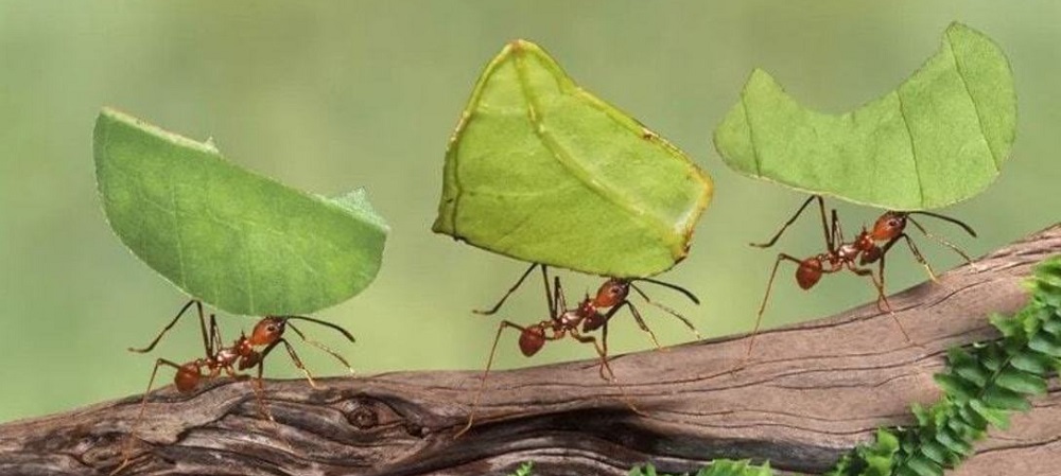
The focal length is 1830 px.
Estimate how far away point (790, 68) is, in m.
0.13
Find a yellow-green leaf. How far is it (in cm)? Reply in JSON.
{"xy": [564, 176], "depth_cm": 9.4}
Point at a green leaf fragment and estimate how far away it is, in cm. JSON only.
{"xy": [886, 131], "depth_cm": 10.2}
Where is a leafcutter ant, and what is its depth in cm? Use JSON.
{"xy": [576, 321], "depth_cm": 10.1}
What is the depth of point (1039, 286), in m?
0.10
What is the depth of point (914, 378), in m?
0.10
